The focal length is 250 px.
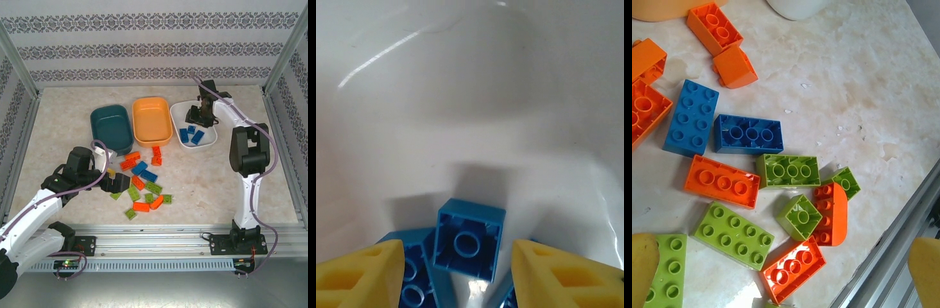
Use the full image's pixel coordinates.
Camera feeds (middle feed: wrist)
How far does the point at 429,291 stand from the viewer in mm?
134

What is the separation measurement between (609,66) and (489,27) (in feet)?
0.20

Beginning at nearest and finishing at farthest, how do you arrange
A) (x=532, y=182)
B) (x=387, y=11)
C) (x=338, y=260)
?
(x=338, y=260) → (x=387, y=11) → (x=532, y=182)

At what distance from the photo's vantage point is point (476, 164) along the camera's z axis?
5.47 inches

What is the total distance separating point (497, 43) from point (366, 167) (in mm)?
103

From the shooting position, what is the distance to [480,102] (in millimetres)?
133

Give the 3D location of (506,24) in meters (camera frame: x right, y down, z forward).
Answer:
(0.017, -0.062, 0.122)

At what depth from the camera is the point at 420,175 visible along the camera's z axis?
0.15m

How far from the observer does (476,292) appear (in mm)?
150

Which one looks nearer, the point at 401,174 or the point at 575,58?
the point at 575,58

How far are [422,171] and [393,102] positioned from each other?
4.3cm

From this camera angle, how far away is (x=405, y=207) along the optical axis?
0.497 feet

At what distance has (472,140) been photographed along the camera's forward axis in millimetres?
137

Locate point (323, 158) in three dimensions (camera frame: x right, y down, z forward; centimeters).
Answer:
(-8.8, 0.2, 14.6)

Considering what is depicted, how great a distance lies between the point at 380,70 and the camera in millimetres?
139

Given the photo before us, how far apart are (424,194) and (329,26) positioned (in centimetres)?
9.7

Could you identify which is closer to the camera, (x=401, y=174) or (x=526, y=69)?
(x=526, y=69)
